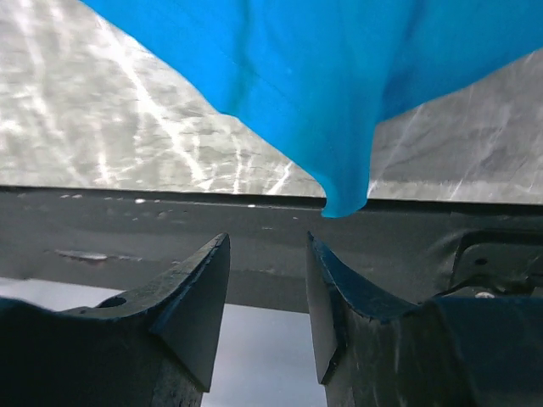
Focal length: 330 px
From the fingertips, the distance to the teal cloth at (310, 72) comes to 7.5 cm.
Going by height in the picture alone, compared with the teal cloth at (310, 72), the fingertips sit lower.
